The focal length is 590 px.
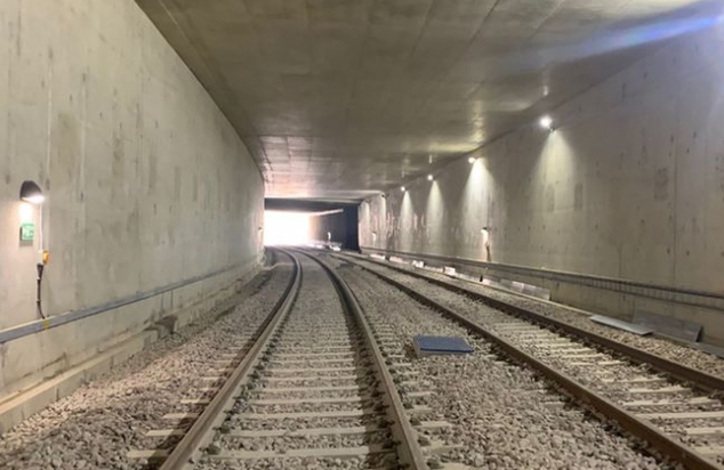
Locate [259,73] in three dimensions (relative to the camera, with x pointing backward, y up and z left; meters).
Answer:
(-12.99, 3.50, 2.20)

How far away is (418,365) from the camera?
769 cm

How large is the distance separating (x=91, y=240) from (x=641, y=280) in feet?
30.7

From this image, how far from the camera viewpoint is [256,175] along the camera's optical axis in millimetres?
29719

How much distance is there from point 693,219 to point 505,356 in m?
4.11

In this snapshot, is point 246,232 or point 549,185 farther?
point 246,232

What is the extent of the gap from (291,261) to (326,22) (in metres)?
29.5

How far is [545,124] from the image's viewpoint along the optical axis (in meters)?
16.2

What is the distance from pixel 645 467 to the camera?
4180 mm

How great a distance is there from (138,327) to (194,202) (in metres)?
4.77

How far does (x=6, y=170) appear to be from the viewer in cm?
560

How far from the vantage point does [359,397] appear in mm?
6227

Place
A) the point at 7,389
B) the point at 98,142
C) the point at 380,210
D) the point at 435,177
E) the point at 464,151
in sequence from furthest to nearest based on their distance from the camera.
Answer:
the point at 380,210 → the point at 435,177 → the point at 464,151 → the point at 98,142 → the point at 7,389

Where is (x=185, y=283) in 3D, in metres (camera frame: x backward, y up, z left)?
(-12.42, -1.01, 3.64)

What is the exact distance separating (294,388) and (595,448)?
335 centimetres

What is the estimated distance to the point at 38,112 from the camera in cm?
615

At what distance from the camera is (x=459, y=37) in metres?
10.3

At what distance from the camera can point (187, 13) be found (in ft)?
31.1

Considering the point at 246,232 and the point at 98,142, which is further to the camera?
the point at 246,232

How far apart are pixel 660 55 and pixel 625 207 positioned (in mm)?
2965

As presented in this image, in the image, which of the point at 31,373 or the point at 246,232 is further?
the point at 246,232

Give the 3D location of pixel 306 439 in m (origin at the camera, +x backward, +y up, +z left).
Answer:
(-4.94, -1.73, 0.46)

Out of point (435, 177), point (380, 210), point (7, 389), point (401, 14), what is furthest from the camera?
point (380, 210)
